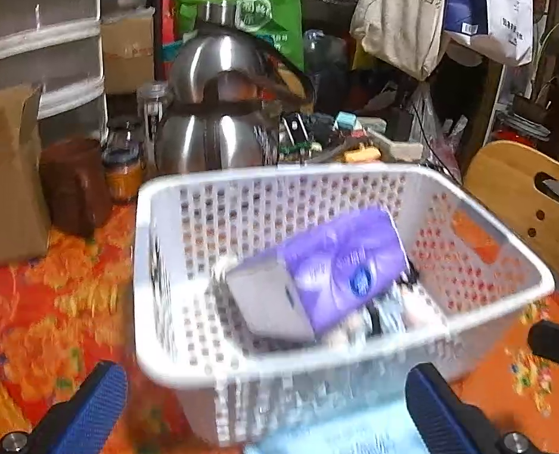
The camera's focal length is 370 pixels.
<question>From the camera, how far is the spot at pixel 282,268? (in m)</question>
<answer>~0.243 m</answer>
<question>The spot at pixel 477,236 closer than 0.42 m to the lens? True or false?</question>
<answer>true</answer>
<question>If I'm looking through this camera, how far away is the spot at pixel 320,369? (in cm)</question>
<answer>~16.6 cm</answer>
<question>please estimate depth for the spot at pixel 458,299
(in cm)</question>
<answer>~34.1 cm</answer>
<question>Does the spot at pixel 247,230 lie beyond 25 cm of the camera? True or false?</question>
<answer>true</answer>
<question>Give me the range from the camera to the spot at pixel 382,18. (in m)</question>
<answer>~0.751 m</answer>
